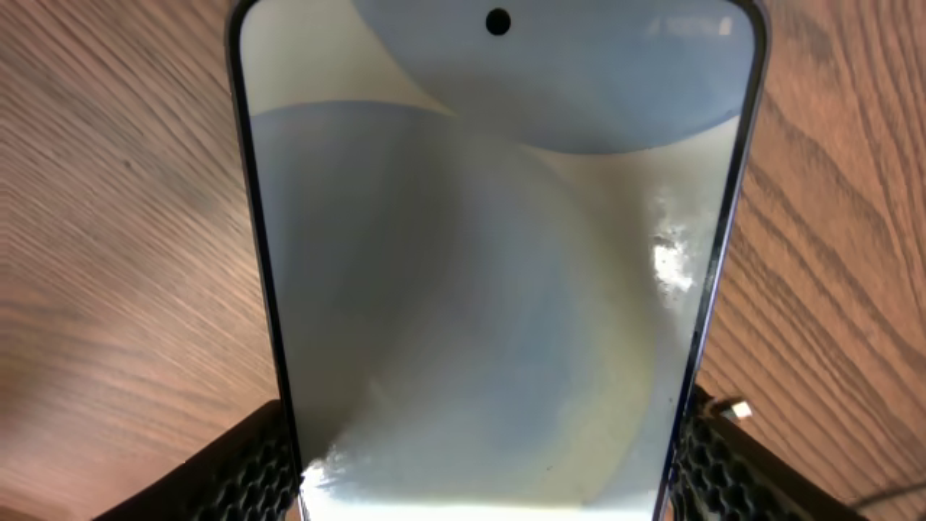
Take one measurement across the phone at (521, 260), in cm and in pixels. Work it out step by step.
Actual size ~ 7.6 cm
Opposite edges: (259, 260), (721, 260)
Size in pixels = 721 - 259 = 462 px
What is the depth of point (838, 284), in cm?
19.8
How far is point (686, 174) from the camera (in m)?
0.07
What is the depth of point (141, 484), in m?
0.27
